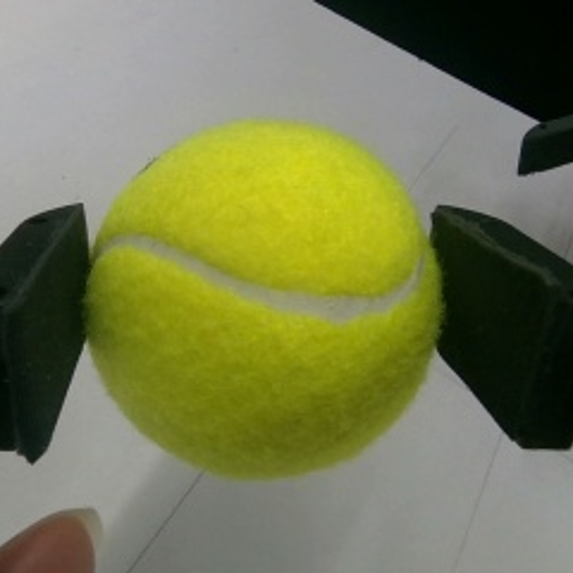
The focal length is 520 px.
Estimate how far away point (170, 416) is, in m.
0.07
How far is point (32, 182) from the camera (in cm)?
24.7
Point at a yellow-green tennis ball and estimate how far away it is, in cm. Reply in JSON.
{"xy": [263, 302], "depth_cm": 6.5}
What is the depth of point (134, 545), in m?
0.17
